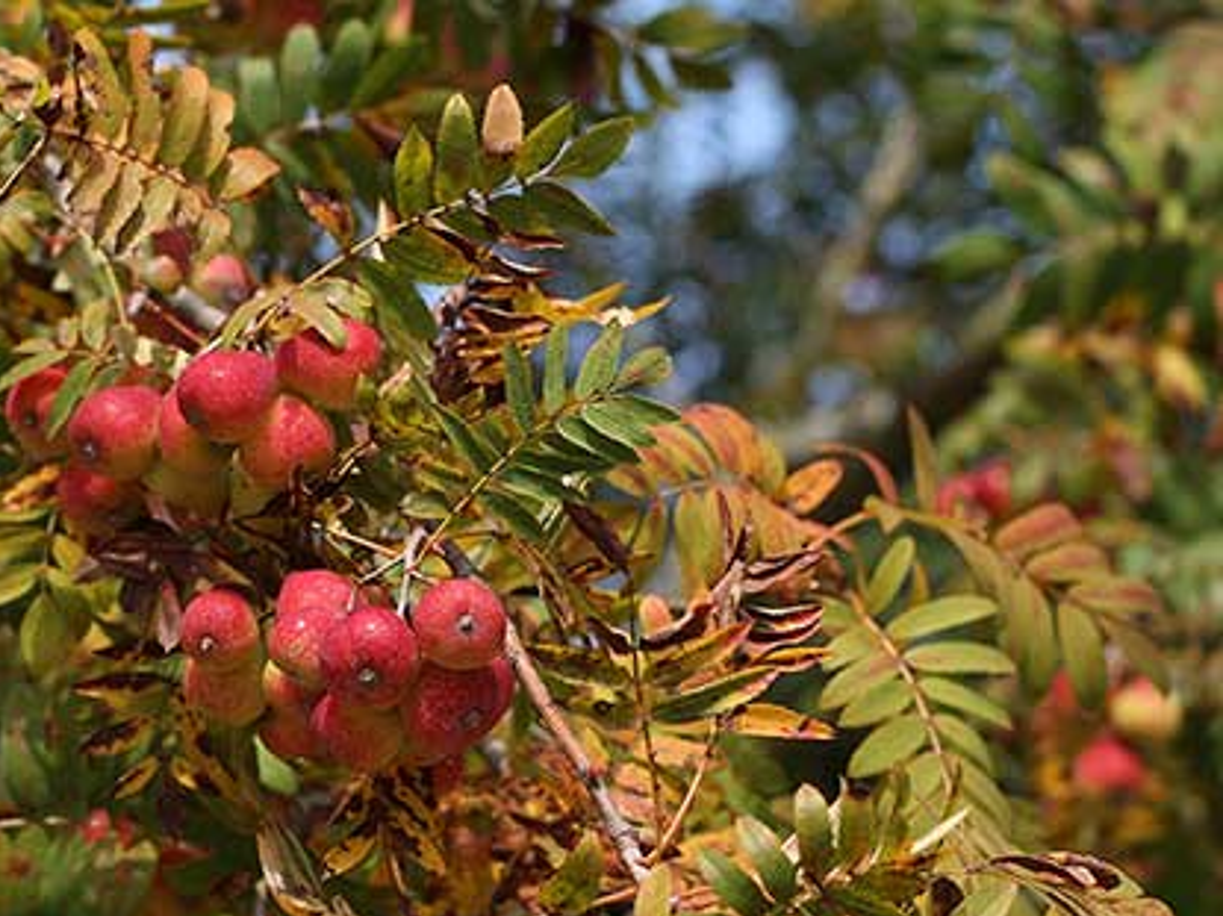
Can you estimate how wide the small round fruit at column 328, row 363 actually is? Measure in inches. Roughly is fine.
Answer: 1
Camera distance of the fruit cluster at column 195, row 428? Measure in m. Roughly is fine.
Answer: 0.77
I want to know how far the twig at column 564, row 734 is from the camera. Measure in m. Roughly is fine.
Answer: 0.76
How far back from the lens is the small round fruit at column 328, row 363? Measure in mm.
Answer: 777
